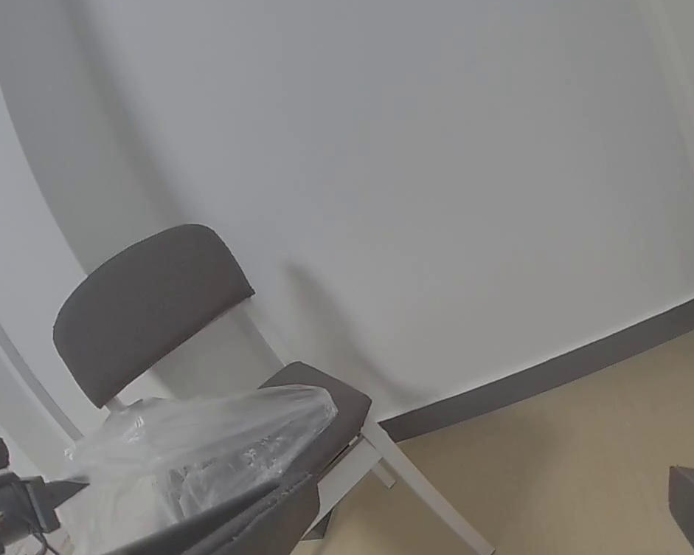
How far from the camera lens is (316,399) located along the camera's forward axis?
1.735 ft

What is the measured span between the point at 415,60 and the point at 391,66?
0.154ft

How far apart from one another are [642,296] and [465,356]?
45.2 cm

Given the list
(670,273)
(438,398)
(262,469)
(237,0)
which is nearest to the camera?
(262,469)

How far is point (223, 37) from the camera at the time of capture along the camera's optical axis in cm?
76.9

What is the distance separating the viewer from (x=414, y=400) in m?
0.991

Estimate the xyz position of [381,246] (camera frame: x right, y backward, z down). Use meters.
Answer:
(0.074, -0.839, -0.068)

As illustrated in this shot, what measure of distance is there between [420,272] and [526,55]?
1.632 ft

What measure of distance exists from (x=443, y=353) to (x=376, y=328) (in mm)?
176

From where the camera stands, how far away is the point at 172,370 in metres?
0.841

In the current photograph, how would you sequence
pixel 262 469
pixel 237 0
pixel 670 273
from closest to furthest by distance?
pixel 262 469
pixel 670 273
pixel 237 0

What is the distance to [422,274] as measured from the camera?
835mm

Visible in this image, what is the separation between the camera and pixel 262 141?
83.3 cm

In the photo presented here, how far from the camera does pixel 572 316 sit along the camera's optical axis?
0.756 metres

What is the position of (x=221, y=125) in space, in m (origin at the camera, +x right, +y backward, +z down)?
(-0.292, -0.850, -0.330)

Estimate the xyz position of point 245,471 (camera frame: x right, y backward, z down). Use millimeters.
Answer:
(-141, -471, 240)

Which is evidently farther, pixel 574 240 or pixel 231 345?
pixel 231 345

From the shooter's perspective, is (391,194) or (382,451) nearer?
(382,451)

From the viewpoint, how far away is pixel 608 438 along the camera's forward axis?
615mm

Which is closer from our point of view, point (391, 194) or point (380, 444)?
point (380, 444)

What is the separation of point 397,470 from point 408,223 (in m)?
0.485

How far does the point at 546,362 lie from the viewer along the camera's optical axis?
2.691ft

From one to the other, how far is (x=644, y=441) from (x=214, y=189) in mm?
1085
